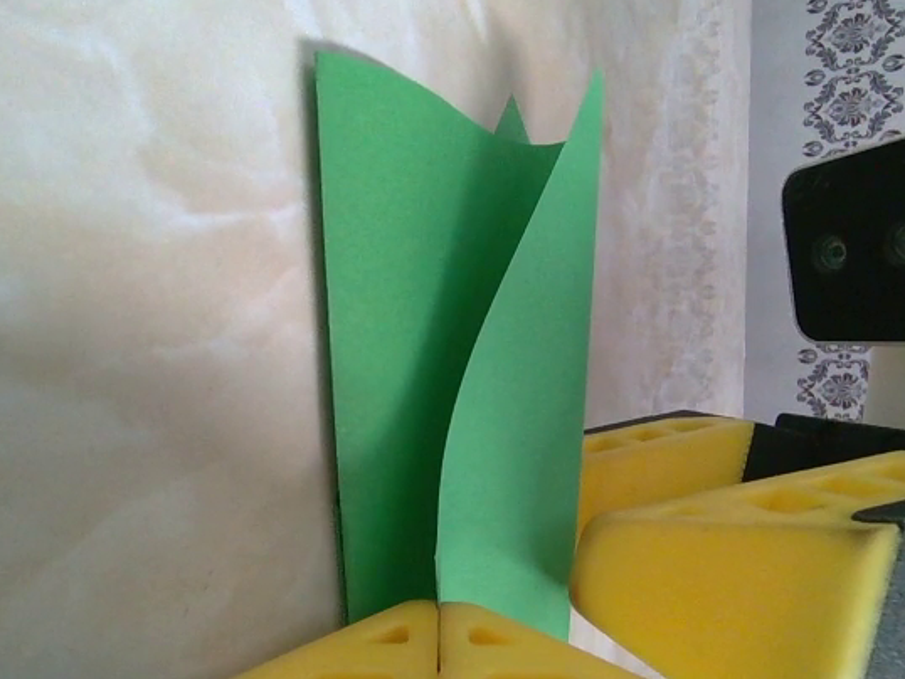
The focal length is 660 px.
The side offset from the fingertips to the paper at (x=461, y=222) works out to 0.4 cm right.
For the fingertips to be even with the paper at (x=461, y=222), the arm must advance 4.2 cm.
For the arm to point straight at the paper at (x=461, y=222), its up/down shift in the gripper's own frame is 4.9 cm up.
